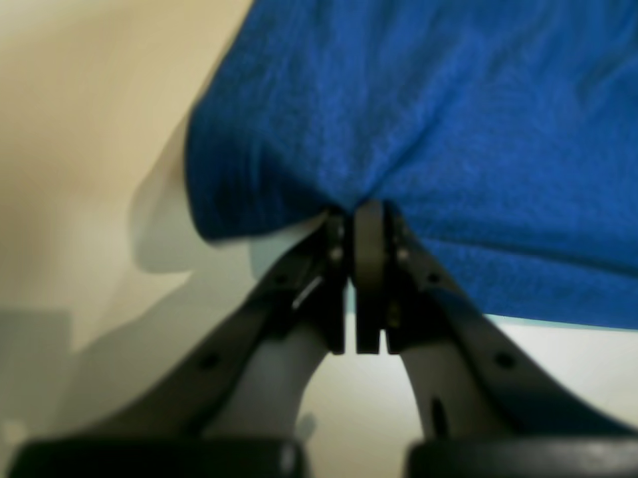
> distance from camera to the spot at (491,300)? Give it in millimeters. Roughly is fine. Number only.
190
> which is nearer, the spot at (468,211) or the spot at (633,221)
spot at (468,211)
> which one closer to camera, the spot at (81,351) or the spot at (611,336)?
spot at (81,351)
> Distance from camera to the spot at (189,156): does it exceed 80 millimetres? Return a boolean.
true
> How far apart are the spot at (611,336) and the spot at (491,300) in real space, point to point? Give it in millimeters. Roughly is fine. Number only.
122
